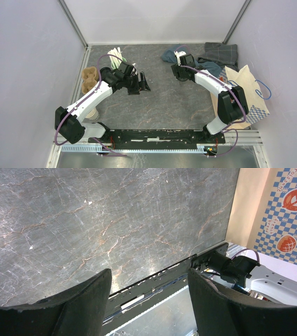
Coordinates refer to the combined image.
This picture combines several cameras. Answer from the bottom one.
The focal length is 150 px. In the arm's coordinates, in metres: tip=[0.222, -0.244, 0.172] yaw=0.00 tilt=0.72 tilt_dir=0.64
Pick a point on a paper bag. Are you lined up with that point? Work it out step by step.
Paper bag: pixel (276, 213)
Where the gripper would land if lowered straight down: (96, 228)
Error right in the picture ≈ 0.443 m
Error up in the picture ≈ -0.011 m (measured parallel to the ground, though from here the point appears above the landing spot)
Picture right, in the arm's axes = (cos(yaw), sin(yaw)) = (cos(0.00), sin(0.00)) = (1.000, 0.000)
Picture up, in the arm's axes = (-sin(yaw), cos(yaw)) = (0.000, 1.000)
Move = error right × picture right + error up × picture up = 0.443 × (1.000, 0.000) + (-0.011) × (0.000, 1.000) = (0.443, -0.011) m
New position = tip + move = (0.222, -0.244) + (0.443, -0.011) = (0.665, -0.255) m
Distance to move = √(0.443² + (-0.011)²) = 0.443 m
Lined up (within 0.02 m)? 0.443 ≥ 0.02, so no
